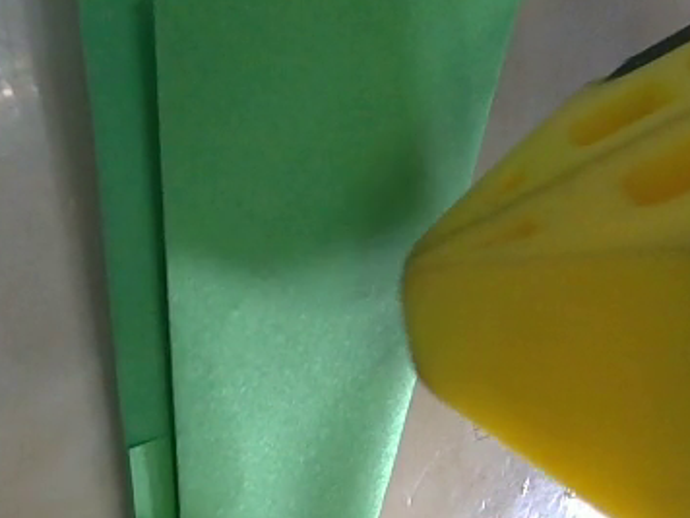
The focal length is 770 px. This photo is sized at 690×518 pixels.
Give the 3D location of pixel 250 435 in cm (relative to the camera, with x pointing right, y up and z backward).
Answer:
(-1.0, -2.0, -8.3)

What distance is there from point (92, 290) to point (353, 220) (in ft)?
0.102

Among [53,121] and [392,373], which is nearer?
[53,121]

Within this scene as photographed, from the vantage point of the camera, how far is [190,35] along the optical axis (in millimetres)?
73

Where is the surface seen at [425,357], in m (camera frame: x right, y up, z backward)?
(0.008, -0.010, -0.081)

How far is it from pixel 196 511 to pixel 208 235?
0.030 meters

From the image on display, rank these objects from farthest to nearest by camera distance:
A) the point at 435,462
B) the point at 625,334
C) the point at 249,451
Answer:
1. the point at 435,462
2. the point at 249,451
3. the point at 625,334

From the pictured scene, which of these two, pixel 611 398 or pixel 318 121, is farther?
pixel 318 121

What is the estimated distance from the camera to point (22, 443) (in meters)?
0.069

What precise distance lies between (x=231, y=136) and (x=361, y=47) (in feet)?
0.063

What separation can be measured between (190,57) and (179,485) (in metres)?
0.043

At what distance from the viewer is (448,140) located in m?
0.098

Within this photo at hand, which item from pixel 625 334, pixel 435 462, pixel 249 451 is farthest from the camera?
pixel 435 462

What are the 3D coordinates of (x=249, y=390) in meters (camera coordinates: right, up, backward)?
(-0.010, -0.014, -0.082)

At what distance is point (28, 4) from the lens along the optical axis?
6.7cm

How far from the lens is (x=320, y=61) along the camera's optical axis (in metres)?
0.083

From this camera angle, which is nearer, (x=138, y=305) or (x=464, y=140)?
(x=138, y=305)

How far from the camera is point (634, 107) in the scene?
0.086 metres

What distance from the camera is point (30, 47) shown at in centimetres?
6.7

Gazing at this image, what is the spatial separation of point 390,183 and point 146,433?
4.0cm

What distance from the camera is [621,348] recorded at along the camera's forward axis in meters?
0.061

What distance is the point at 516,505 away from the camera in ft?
0.392
